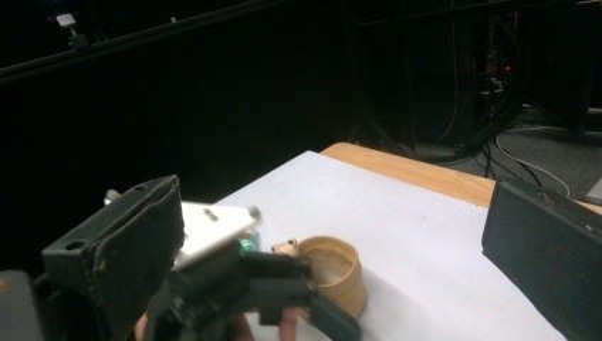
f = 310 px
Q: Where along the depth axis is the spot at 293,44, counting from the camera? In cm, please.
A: 137.5 cm
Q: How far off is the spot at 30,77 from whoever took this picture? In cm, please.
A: 91.1 cm
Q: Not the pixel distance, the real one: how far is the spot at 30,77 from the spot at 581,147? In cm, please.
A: 226.2 cm
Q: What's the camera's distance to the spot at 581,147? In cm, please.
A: 150.1 cm
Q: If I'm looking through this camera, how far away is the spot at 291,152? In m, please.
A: 1.501 m
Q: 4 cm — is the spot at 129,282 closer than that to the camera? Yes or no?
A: no
